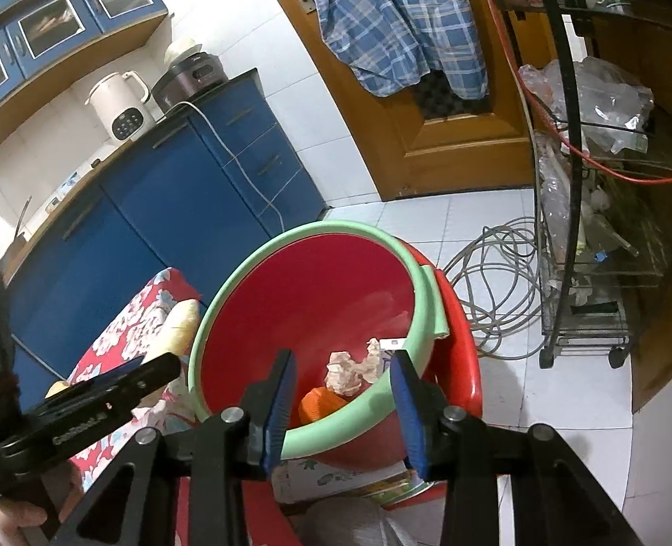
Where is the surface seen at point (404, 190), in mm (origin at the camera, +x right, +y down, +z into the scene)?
(290, -351, 1215)

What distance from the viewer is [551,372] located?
1.755 ft

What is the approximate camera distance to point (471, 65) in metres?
0.65

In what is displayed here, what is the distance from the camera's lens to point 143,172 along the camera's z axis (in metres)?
0.72

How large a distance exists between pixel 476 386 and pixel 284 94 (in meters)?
1.24

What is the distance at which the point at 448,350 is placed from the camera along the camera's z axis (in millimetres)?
231

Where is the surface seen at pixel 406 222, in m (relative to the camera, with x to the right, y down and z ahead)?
(0.278, -0.201, 1.148)

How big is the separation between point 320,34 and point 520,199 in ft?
3.07

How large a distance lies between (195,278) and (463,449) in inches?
37.53

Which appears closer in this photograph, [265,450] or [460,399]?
[265,450]

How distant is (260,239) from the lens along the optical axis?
1.11m

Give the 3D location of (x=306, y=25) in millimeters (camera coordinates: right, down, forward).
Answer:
(-110, -861, 778)

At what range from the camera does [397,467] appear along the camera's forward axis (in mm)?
339

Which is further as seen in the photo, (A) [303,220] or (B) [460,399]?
(A) [303,220]

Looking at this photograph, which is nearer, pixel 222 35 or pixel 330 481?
pixel 330 481

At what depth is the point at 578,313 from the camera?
50.6 centimetres

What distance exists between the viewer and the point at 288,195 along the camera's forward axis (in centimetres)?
123.5

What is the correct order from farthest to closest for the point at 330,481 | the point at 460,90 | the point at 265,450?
the point at 460,90 → the point at 330,481 → the point at 265,450

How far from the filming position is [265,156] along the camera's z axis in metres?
1.12

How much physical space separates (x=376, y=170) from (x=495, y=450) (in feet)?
4.03

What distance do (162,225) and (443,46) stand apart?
0.97 meters

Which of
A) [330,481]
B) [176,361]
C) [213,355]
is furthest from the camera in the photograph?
[330,481]

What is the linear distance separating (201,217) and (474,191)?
1.02m
